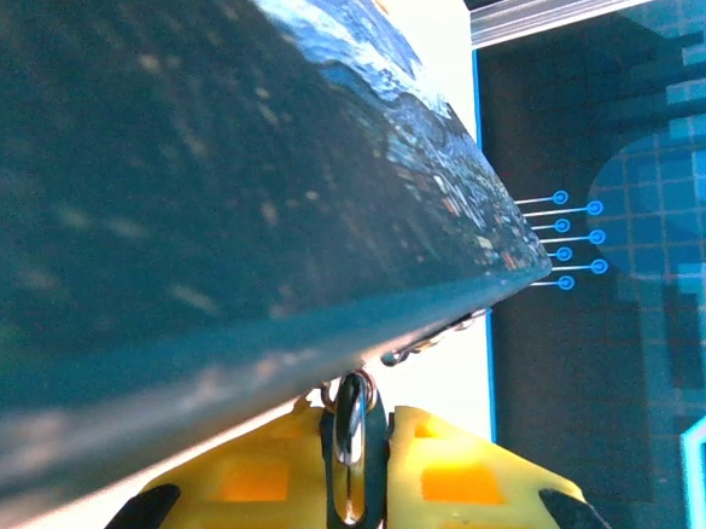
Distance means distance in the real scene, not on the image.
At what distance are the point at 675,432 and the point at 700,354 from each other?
9.4 cm

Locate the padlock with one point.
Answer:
(351, 447)

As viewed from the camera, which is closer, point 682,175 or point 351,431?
point 351,431

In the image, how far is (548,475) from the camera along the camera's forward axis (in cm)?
6.6

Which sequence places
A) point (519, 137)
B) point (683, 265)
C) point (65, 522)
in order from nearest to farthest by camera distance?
point (65, 522), point (683, 265), point (519, 137)

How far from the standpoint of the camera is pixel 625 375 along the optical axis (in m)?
0.558

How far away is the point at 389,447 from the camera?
0.258 ft

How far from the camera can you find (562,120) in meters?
0.615

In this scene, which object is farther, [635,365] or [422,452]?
[635,365]

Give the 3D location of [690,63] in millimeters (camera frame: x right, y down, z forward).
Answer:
(399, -238, 550)

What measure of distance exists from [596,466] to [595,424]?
50 mm

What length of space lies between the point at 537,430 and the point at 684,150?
15.03 inches

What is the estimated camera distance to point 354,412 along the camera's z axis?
0.076 m

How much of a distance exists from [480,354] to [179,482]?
516 millimetres

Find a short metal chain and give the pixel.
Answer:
(395, 358)

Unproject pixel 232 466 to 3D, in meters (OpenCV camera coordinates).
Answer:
(-0.018, 0.030, 0.070)

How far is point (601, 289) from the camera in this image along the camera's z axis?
1.895ft

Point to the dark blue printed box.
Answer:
(205, 155)

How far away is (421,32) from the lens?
43.8cm

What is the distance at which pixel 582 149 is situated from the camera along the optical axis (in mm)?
601
